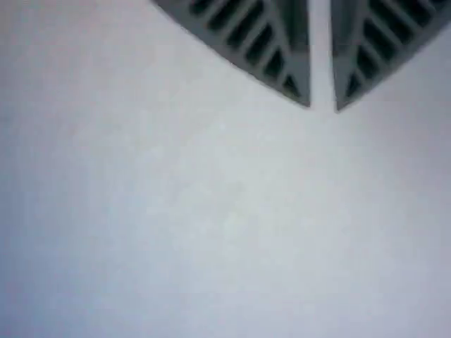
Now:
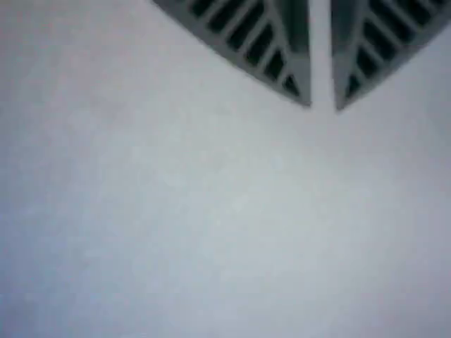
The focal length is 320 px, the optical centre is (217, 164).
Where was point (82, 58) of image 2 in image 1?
[69, 194]
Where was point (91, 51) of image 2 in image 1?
[75, 187]
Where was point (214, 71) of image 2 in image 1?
[156, 170]
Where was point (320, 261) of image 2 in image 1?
[263, 268]
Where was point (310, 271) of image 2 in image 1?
[259, 278]
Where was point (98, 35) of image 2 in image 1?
[76, 176]
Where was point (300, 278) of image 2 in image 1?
[254, 285]
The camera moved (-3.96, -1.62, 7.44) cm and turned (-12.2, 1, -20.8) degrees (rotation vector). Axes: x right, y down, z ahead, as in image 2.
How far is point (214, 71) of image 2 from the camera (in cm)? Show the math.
Same point in image 1: (156, 170)
Lens distortion: small
Corrected for the turn = (156, 170) rotated by (12.2, -1, 20.8) degrees = (163, 78)
Parallax in x = 163 − 214 = -51 px
Pixels from centre = 163 − 217 = -54 px
Depth = (focal length × move right − pixels from centre × move ahead) / parallax = (320 × (-3.96) − (-54) × 7.44) / (-51) = (-1267.2 − (-401.76)) / (-51) = -865.44 / (-51) = 17.0 cm
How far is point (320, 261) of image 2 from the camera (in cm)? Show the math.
Same point in image 1: (263, 268)
Lens distortion: small
Corrected for the turn = (263, 268) rotated by (12.2, -1, 20.8) degrees = (229, 206)
Parallax in x = 229 − 320 = -91 px
Pixels from centre = 229 − 217 = 12 px
Depth = (focal length × move right − pixels from centre × move ahead) / parallax = (320 × (-3.96) − 12 × 7.44) / (-91) = (-1267.2 − 89.28) / (-91) = -1356.48 / (-91) = 14.9 cm
